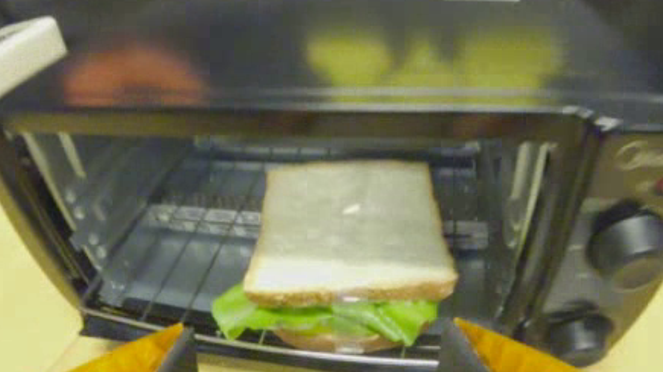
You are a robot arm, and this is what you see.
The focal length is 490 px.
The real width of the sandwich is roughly 112 millimetres.
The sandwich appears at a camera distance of 257 millimetres.
